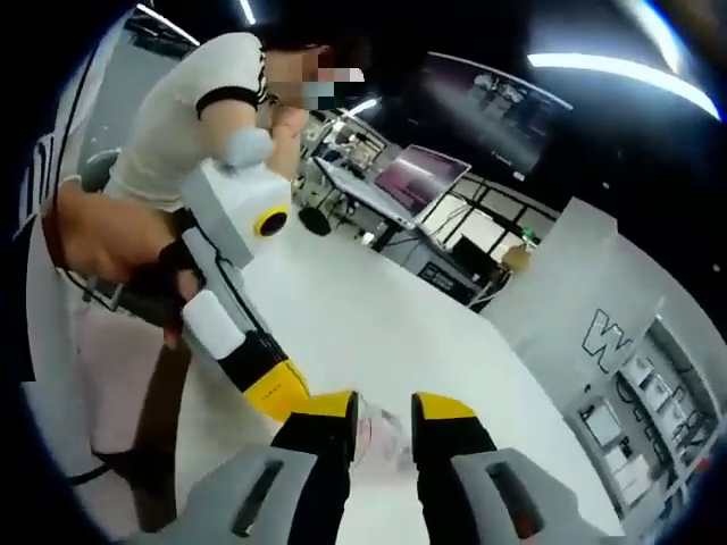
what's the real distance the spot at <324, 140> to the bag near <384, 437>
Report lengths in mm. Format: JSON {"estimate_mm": 5701}
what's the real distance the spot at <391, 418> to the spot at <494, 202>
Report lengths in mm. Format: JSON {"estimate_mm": 4684}
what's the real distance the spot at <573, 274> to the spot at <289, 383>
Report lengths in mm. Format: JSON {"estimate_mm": 3019}
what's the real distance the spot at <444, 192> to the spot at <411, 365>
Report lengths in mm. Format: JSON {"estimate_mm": 467}
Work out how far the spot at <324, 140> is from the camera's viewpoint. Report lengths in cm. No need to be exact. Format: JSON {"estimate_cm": 464}
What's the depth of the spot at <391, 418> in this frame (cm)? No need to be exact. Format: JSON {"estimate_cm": 22}
